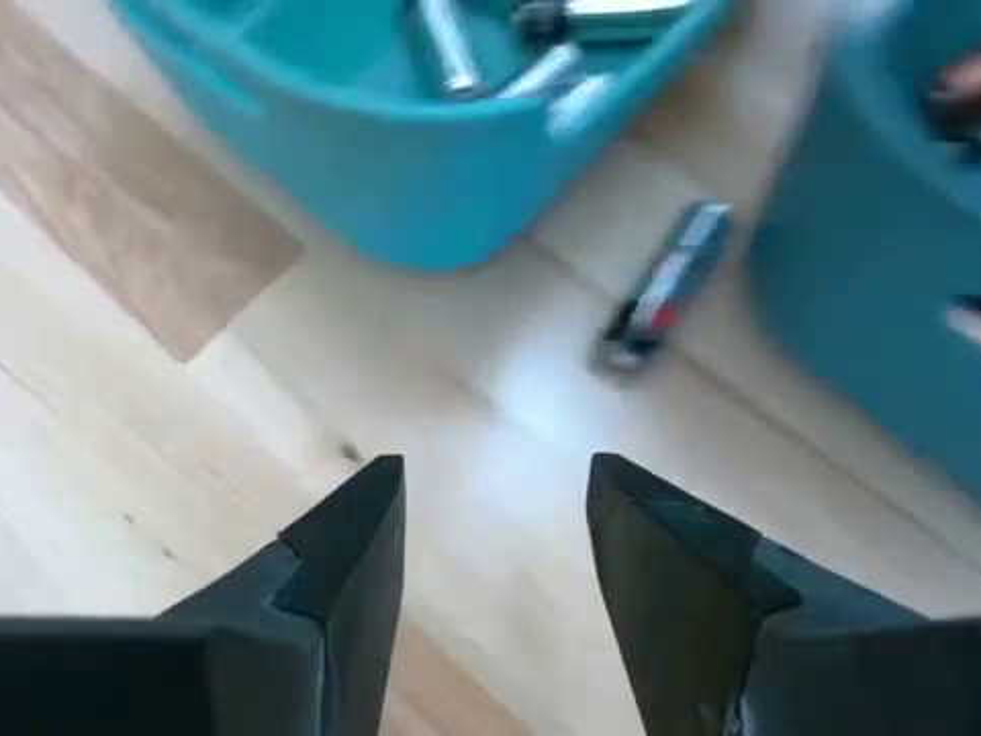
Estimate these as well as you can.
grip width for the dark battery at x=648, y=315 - 1.4 cm
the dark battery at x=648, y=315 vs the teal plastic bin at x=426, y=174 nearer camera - the teal plastic bin
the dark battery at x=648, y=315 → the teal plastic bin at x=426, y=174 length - 8.0 cm
